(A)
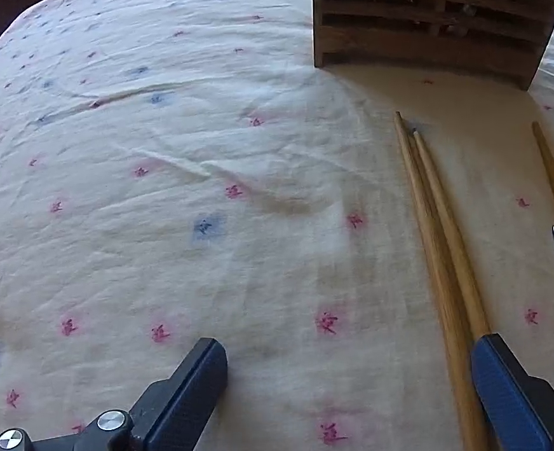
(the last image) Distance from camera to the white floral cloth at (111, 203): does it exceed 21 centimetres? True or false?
false
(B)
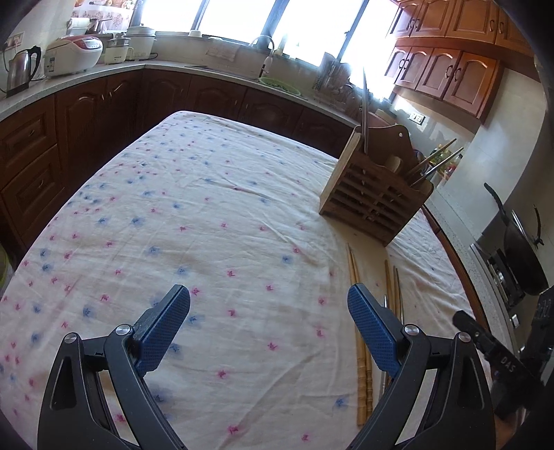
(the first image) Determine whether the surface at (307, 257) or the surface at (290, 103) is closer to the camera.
the surface at (307, 257)
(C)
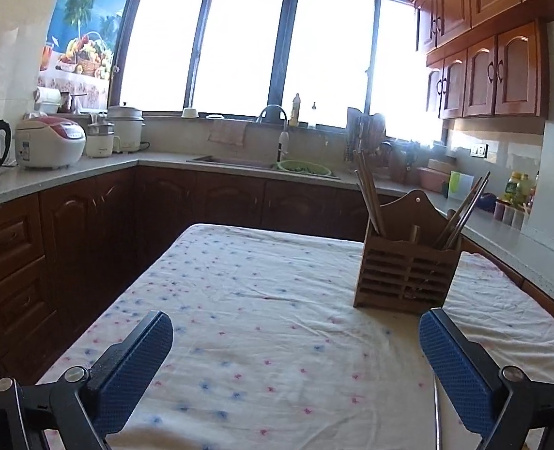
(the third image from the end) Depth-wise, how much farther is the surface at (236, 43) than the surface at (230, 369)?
11.9 centimetres
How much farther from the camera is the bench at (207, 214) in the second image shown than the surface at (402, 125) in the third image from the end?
6.0 centimetres
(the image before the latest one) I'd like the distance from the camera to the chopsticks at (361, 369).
15.9 centimetres
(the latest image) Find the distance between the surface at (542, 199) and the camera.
75.9 centimetres
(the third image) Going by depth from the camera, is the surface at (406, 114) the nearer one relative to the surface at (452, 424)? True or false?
false
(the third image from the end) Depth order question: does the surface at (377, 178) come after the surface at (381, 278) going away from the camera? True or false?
true
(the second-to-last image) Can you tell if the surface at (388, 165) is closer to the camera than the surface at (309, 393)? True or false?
false
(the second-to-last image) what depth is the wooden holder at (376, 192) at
28.3 centimetres
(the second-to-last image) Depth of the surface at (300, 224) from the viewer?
28.9 centimetres
